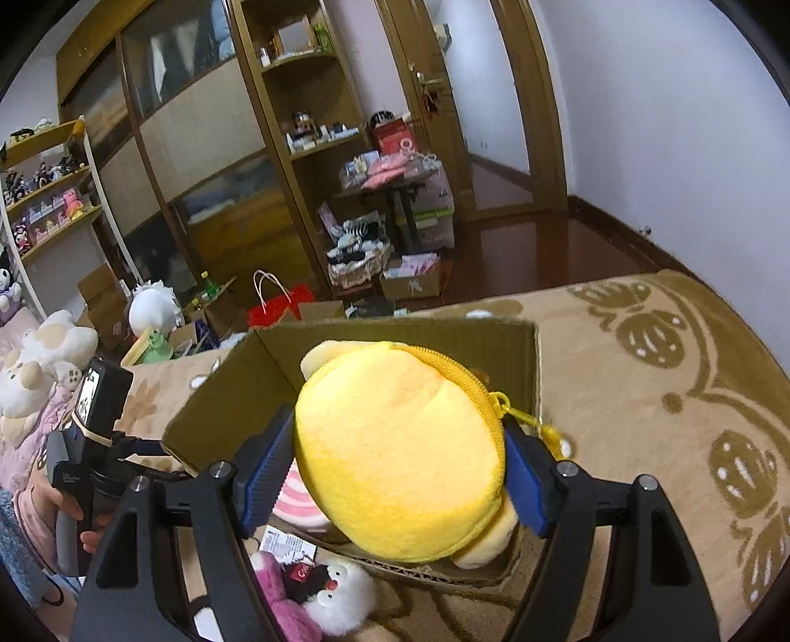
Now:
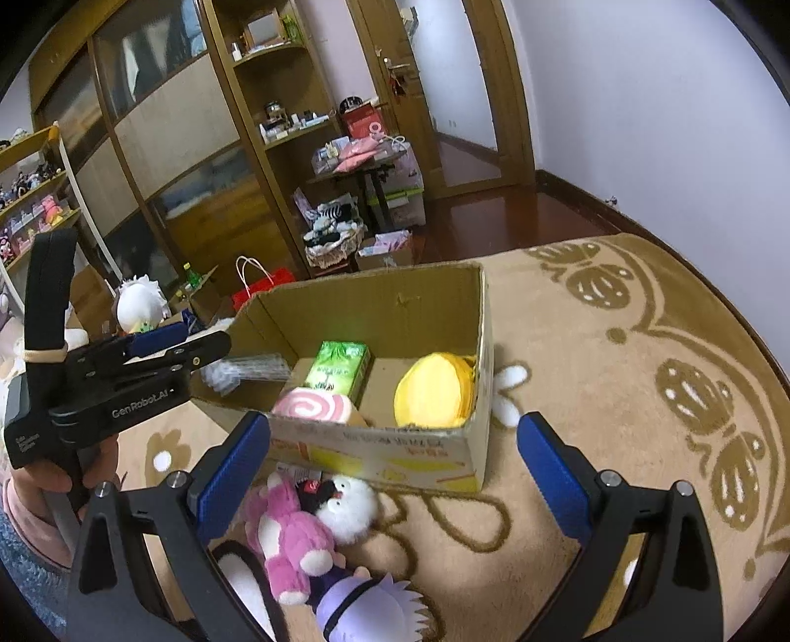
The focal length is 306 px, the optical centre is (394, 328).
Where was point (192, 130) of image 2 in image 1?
[217, 135]
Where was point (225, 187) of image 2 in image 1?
[249, 196]
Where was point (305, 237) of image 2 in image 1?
[328, 254]
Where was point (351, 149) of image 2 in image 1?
[380, 165]
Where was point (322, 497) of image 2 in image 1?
[311, 588]
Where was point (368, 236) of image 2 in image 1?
[394, 257]
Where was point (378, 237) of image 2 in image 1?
[405, 259]
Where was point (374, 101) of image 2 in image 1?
[406, 117]
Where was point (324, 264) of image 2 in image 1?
[346, 284]
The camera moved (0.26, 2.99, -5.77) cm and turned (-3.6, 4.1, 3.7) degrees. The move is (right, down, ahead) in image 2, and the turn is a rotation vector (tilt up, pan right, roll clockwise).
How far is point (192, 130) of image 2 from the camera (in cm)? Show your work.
Match in image 1: (217, 135)
Lens distortion: too large to triangulate
Depth by eye ≈ 90.3 cm
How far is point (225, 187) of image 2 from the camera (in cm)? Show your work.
Match in image 1: (249, 196)
Lens distortion: too large to triangulate
Depth by eye ≈ 119.4 cm
